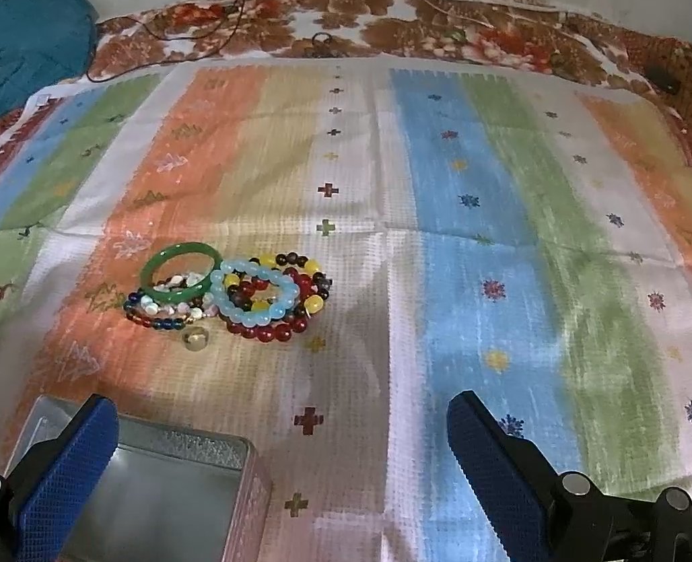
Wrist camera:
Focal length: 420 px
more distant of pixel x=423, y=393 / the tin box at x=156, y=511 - Pixel x=423, y=393
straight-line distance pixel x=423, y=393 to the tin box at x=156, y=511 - 19.2cm
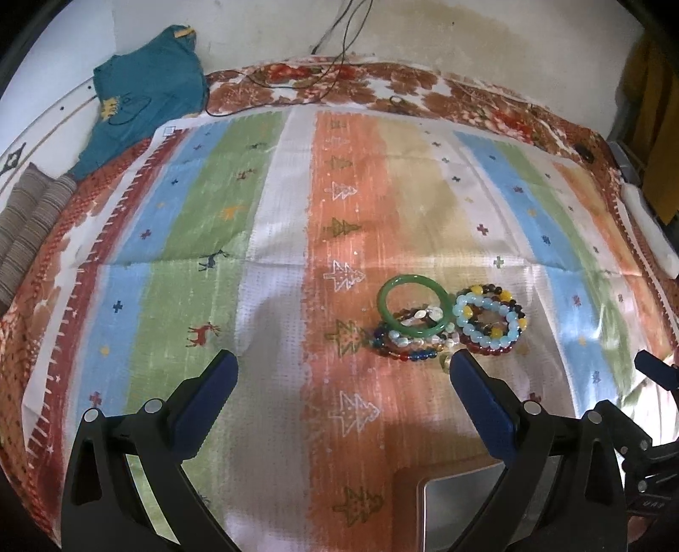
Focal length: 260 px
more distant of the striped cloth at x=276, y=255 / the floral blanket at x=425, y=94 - The floral blanket
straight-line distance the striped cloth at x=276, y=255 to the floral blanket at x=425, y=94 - 65.7cm
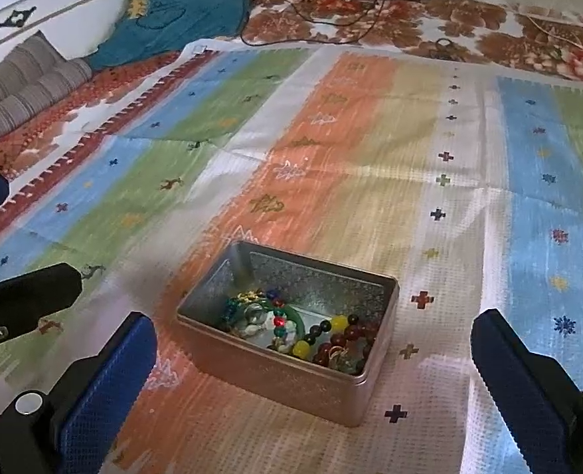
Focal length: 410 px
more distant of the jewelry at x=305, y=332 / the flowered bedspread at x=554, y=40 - The flowered bedspread
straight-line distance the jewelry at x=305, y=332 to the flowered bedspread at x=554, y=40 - 89.2cm
